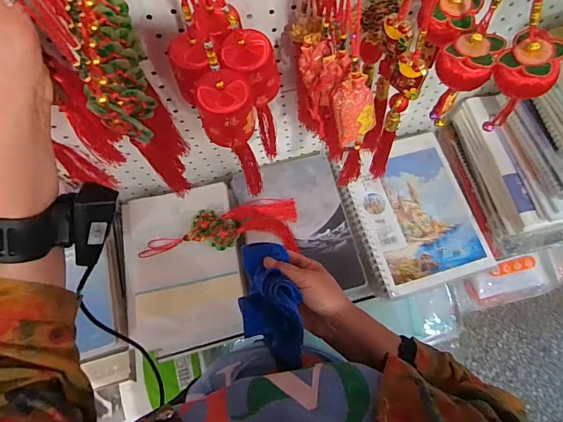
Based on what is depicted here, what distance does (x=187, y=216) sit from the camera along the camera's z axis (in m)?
0.69

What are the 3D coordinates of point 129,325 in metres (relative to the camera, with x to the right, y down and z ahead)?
(-0.247, 0.187, 0.639)

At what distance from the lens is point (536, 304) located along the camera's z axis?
4.449 ft

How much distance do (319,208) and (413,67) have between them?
338mm

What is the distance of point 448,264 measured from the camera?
0.65 metres

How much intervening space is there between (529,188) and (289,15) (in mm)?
475

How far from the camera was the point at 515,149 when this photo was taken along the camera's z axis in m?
0.62

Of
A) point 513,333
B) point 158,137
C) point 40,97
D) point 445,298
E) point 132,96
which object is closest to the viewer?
point 40,97

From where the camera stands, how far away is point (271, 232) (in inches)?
26.28

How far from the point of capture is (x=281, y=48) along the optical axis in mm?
470

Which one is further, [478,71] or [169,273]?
[169,273]

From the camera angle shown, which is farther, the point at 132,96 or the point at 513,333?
the point at 513,333

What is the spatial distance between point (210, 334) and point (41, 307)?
35.0cm

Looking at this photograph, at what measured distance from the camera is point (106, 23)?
0.35m

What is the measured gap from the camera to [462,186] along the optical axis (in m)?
0.74

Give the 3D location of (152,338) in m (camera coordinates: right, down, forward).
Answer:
(-0.209, 0.208, 0.635)

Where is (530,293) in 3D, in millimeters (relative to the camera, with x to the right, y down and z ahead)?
(608, 200, 894)

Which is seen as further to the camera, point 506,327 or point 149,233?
point 506,327

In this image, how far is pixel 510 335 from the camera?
134.6cm

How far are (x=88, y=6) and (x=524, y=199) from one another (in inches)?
25.46

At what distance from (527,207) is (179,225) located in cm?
59.1

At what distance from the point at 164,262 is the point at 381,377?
43.2cm

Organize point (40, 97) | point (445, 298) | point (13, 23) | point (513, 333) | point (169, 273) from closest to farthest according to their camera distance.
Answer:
point (13, 23) < point (40, 97) < point (169, 273) < point (445, 298) < point (513, 333)
